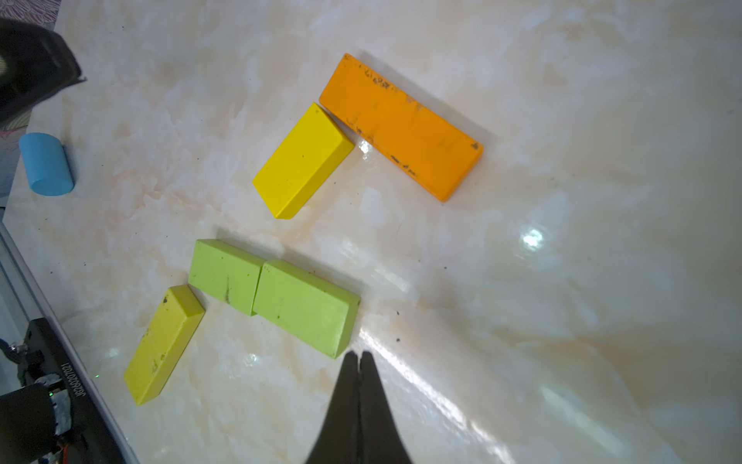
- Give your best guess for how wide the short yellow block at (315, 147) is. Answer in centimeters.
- about 3.3 cm
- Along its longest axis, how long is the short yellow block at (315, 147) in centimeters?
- about 6.0 cm
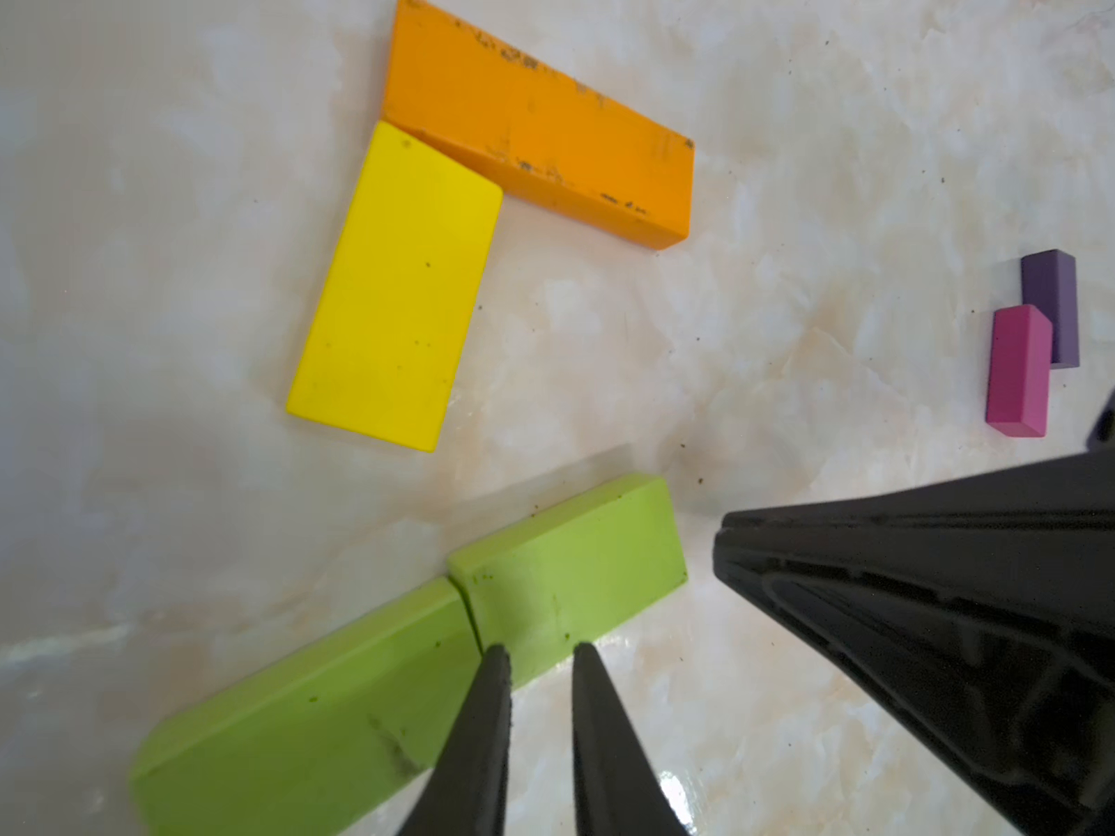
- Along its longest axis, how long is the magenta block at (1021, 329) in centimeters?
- about 6.4 cm
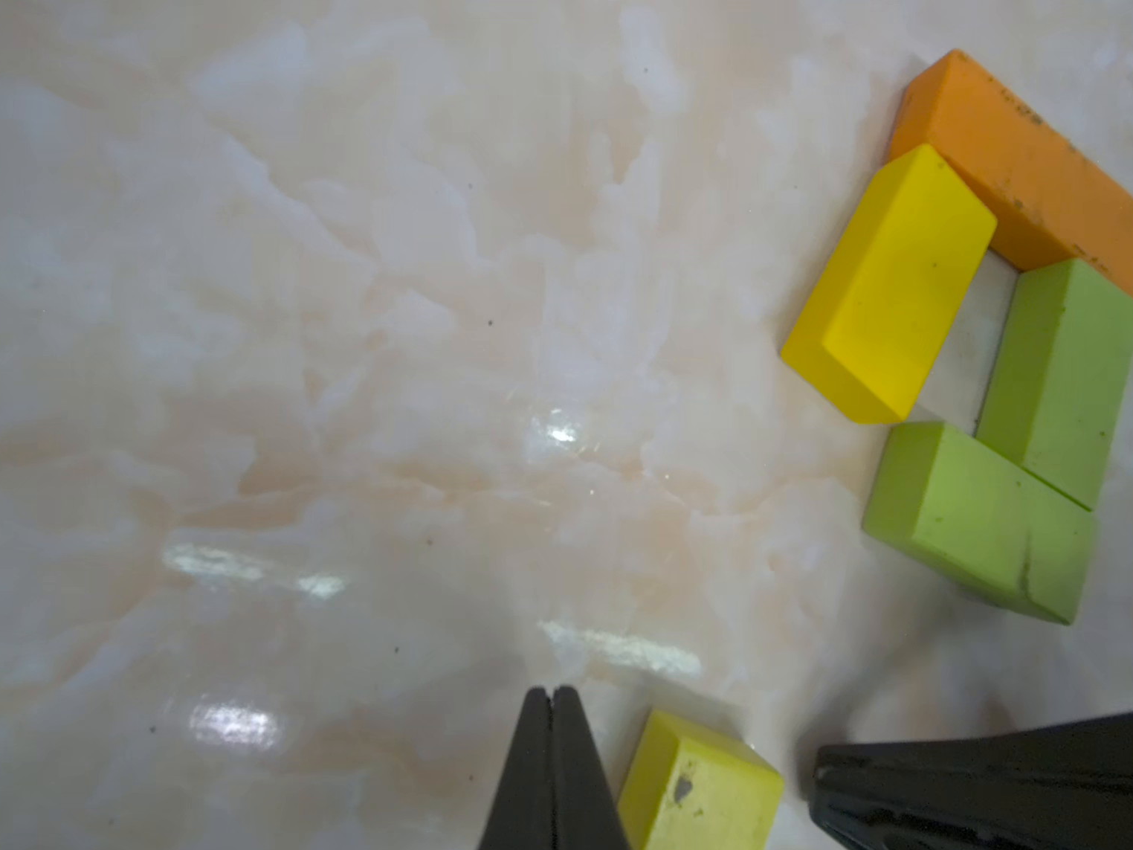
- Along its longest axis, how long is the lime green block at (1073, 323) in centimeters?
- about 5.8 cm
